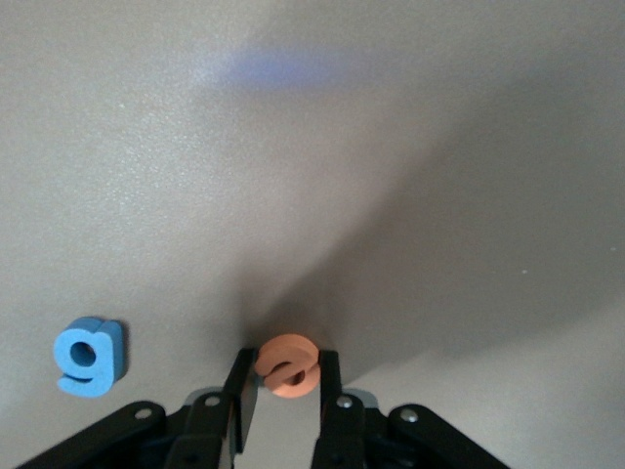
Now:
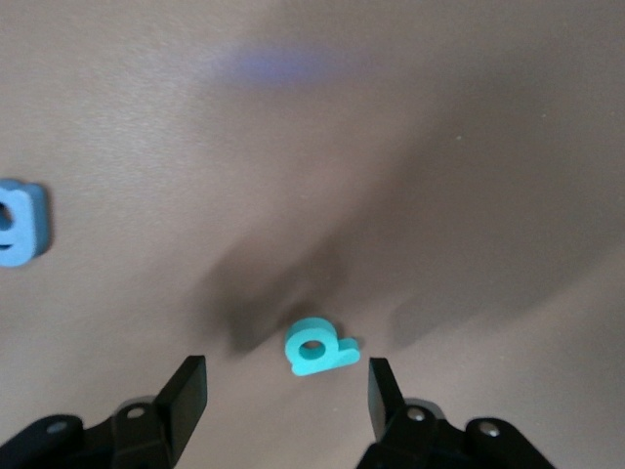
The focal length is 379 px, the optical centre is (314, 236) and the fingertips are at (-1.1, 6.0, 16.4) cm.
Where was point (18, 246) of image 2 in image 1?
[98, 379]
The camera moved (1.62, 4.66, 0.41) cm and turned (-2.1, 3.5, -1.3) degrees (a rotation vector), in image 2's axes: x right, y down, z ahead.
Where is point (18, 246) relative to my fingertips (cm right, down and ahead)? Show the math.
In image 1: (98, 379)
Lens distortion: small
Without the rotation = (98, 379) rotated by (2.1, -3.5, 1.3) degrees = (66, 363)
Disparity in y = 363 − 246 = 117 px
Pixels from centre = 363 − 236 = 127 px
Depth = (focal length × move down − pixels from centre × move ahead) ÷ disparity = (379 × 4.66 − 127 × 0.41) ÷ 117 = (1766.14 − 52.07) ÷ 117 = 1714.07 ÷ 117 = 14.7 cm
Right of the camera ≈ -11.7 cm
Down from the camera ≈ 0.4 cm
From the fingertips = (right, down, depth) − fingertips = (-11.7, 0.4, 14.7) − (-1.1, 6.0, 16.4) = (-10.6, -5.6, -1.7) cm
Between the fingers? no
